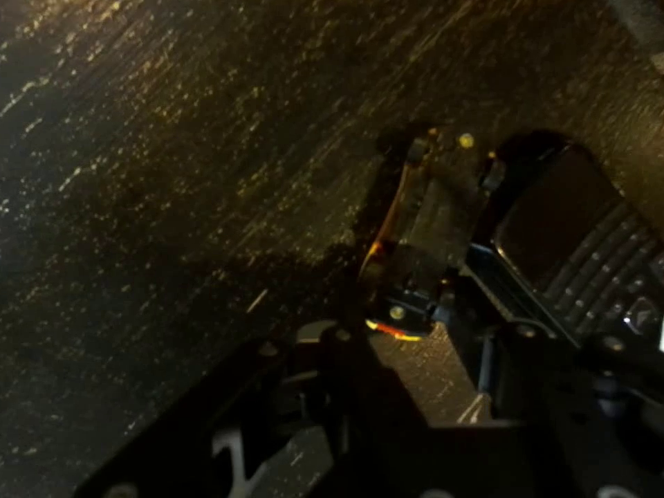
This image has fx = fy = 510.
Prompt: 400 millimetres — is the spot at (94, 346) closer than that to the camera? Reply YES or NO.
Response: YES

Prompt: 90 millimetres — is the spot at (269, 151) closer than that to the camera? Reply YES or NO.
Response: NO

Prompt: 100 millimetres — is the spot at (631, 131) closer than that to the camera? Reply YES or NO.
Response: NO

